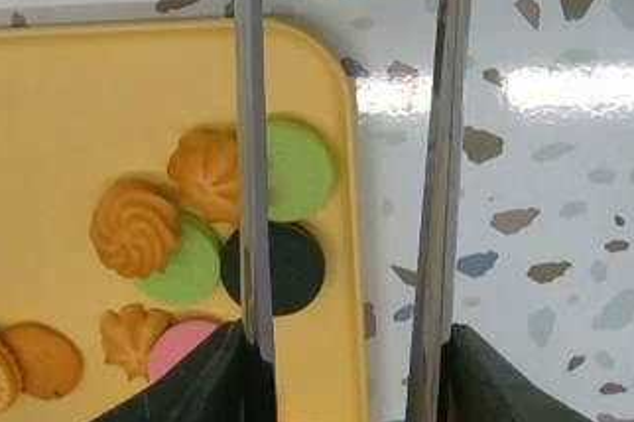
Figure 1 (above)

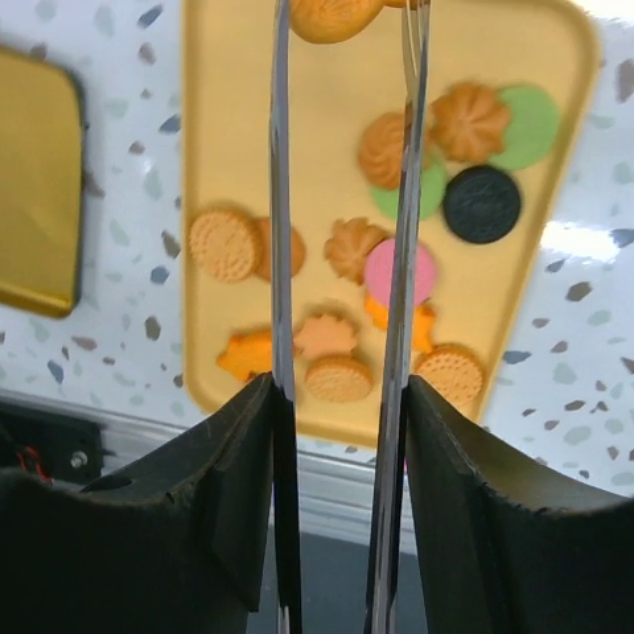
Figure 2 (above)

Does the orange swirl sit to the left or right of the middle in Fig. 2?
Right
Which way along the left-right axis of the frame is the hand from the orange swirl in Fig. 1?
Right
